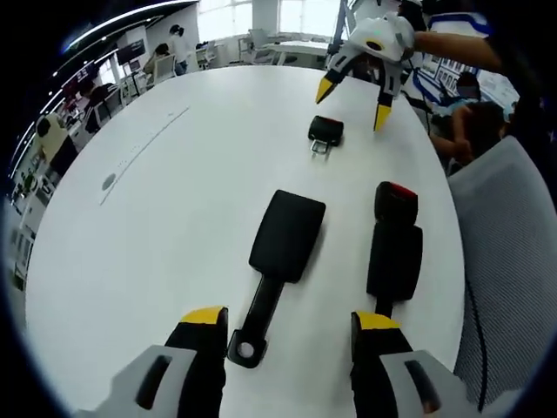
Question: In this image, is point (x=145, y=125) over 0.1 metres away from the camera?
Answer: Yes.

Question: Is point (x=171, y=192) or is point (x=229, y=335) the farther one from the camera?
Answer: point (x=171, y=192)

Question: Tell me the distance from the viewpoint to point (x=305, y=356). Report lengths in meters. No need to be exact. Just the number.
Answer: 0.13

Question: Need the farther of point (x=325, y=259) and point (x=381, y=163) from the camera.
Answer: point (x=381, y=163)

